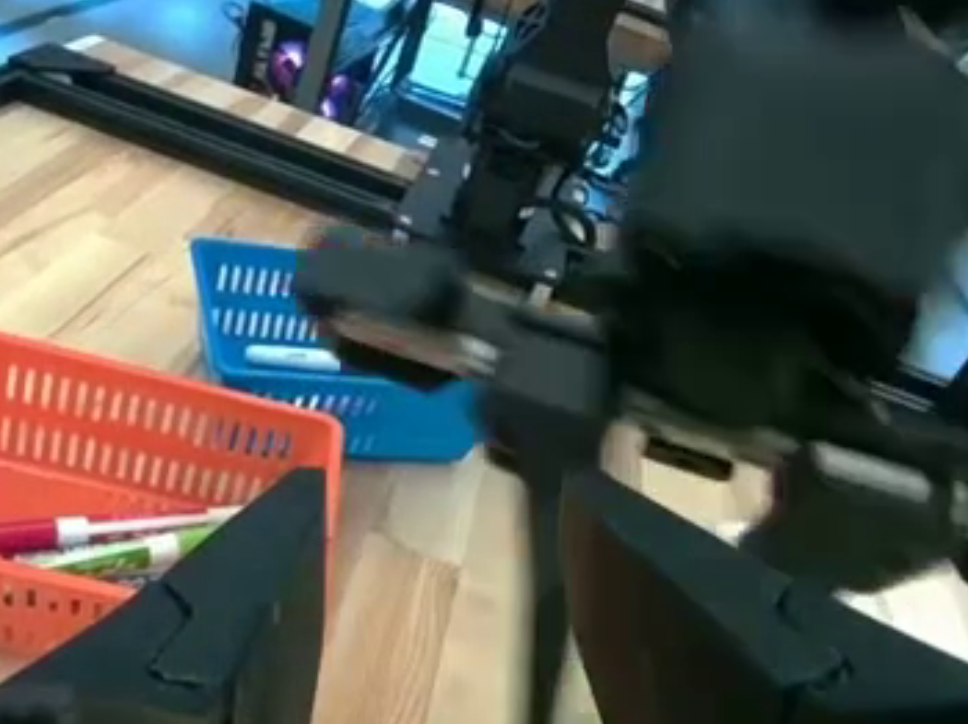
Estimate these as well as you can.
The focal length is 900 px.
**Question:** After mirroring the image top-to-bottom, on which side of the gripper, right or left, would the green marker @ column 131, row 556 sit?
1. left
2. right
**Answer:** 1

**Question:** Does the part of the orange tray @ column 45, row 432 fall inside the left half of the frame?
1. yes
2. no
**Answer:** 1

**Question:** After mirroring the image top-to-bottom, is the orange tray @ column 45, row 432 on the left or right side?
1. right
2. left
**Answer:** 2

